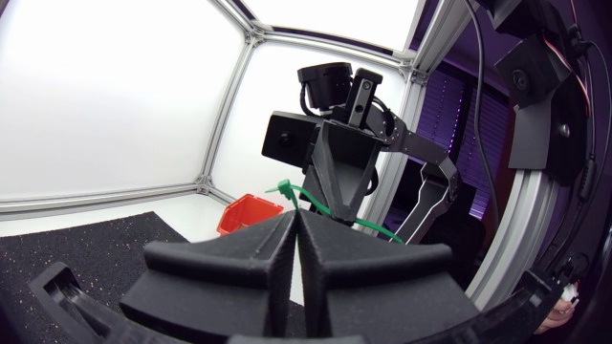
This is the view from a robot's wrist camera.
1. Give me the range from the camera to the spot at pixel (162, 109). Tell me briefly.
626 millimeters.
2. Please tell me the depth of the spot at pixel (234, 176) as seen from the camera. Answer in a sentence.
Its depth is about 923 millimeters.
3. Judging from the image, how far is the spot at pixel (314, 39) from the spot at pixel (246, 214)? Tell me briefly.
Approximately 745 millimeters.
